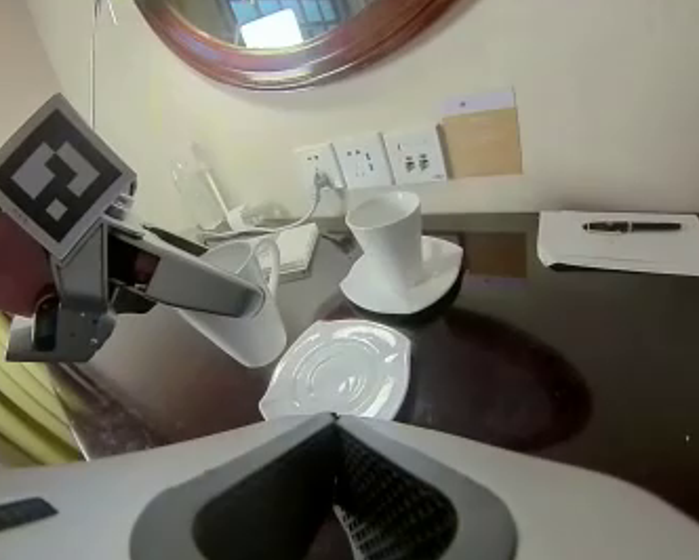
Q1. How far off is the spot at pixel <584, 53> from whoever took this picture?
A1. 10.3 inches

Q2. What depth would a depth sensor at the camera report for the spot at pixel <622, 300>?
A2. 10.2 inches

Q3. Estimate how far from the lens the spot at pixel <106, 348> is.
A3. 19.2 inches

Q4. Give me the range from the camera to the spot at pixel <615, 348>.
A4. 9.0 inches

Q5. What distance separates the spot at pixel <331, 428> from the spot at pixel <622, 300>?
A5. 12.3 inches

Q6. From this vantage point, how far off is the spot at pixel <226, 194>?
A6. 29.5 inches

